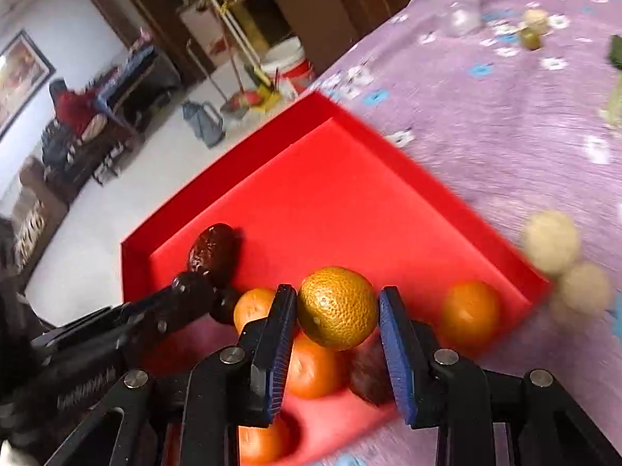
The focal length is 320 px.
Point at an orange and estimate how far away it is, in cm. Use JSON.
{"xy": [337, 306], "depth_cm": 11.2}
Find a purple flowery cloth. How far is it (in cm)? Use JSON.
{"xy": [576, 173], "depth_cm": 16.6}
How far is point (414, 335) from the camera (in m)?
0.088
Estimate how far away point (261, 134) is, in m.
0.267
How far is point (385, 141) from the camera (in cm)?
19.7
